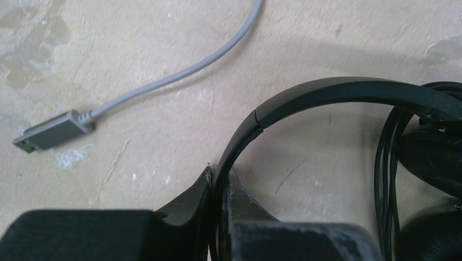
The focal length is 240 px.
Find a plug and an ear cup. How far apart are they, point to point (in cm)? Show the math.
Plug: at (63, 128), depth ≈ 14.0 cm
Ear cup: at (430, 242), depth ≈ 13.1 cm
Gap in the image plane ≈ 22.4 cm
Depth gap = 14.0 − 13.1 = 0.9 cm
Distance = √(gap in the image plane² + depth gap²) = √(22.4² + 0.9²) = 22.4 cm
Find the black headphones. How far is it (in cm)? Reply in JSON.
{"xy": [427, 149], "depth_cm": 11.2}
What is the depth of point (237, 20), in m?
0.130
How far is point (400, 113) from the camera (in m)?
0.115
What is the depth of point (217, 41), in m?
0.133
